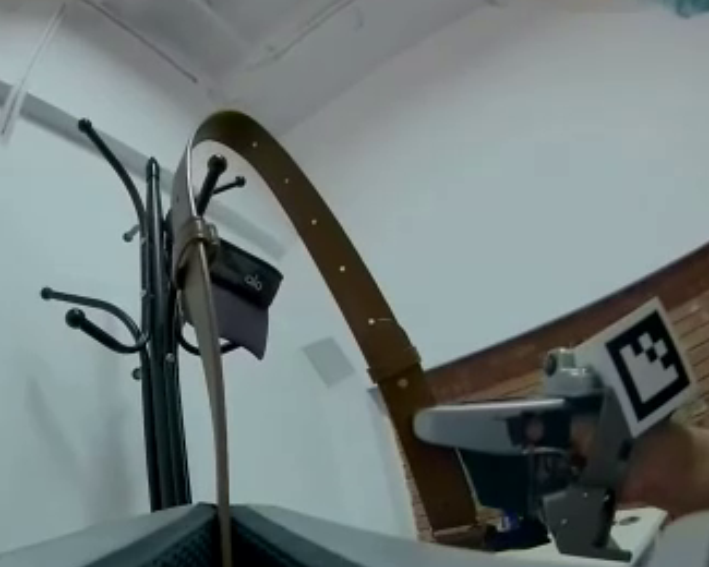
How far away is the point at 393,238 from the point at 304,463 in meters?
1.17

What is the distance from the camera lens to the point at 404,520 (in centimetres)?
130.1

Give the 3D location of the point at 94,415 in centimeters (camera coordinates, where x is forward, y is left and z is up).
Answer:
(44.8, 47.1, -24.1)

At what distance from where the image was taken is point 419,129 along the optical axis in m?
1.99

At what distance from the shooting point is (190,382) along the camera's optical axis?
72.5 cm

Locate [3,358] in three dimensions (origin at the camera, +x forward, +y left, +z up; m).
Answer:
(0.329, 0.571, -0.104)

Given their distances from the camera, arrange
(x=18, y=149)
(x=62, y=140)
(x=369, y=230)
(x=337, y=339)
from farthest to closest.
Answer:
(x=369, y=230), (x=337, y=339), (x=62, y=140), (x=18, y=149)

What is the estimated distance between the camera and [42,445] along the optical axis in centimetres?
32.8

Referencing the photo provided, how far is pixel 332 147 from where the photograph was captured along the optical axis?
2152mm

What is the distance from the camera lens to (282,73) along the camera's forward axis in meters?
2.03

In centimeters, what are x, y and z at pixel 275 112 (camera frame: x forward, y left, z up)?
(221.8, 46.9, 120.9)

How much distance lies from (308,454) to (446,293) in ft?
3.09

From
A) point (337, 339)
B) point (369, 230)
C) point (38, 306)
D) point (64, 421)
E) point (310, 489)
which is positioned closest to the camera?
point (64, 421)

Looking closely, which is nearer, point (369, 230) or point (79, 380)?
point (79, 380)

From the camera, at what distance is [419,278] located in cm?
165.0

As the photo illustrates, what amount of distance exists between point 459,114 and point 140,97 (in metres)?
1.66

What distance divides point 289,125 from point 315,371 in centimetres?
182.1

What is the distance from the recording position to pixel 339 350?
57.40 inches

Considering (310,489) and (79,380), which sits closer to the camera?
(79,380)

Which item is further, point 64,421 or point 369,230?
point 369,230

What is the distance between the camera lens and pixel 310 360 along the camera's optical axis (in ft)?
4.65

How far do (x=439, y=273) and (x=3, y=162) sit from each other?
5.464 ft

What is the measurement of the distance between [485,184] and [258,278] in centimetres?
163.4
